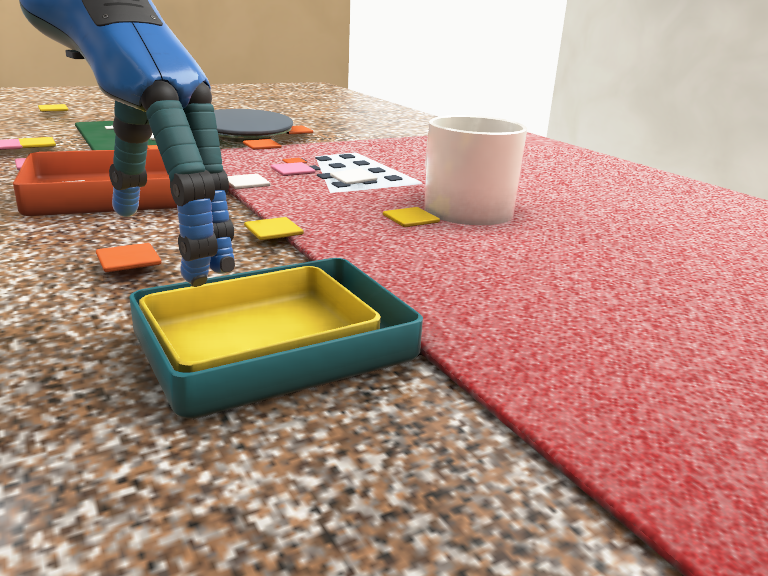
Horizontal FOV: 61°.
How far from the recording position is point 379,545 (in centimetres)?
28.0

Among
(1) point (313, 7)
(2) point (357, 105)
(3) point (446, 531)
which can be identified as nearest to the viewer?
(3) point (446, 531)

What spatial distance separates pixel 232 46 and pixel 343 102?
173.2 centimetres

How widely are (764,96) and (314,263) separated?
135.23 inches

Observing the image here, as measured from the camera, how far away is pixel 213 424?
0.35 meters

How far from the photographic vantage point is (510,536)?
0.29 meters

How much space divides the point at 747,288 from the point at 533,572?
38.3 centimetres

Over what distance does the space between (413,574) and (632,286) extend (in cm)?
35.1

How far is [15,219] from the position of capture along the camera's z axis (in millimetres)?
632

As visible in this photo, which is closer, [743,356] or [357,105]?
[743,356]

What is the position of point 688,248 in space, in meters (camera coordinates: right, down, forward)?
(0.294, -0.038, 0.628)

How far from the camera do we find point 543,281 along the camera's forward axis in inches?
21.07

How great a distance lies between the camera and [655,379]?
15.82 inches

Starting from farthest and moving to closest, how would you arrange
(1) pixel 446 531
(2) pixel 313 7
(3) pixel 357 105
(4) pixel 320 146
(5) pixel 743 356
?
(2) pixel 313 7 → (3) pixel 357 105 → (4) pixel 320 146 → (5) pixel 743 356 → (1) pixel 446 531

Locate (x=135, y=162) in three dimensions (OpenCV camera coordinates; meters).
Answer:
(-0.153, -0.077, 0.400)

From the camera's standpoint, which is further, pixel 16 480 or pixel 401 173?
pixel 401 173

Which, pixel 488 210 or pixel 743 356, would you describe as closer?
pixel 743 356

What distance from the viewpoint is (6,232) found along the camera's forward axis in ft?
1.96

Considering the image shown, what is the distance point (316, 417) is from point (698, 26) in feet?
12.42

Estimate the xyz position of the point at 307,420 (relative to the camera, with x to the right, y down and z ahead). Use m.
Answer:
(-0.042, 0.073, 0.359)

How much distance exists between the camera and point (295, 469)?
32.2 cm

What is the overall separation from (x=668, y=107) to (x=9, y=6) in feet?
10.63

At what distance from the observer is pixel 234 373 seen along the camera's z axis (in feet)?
1.16
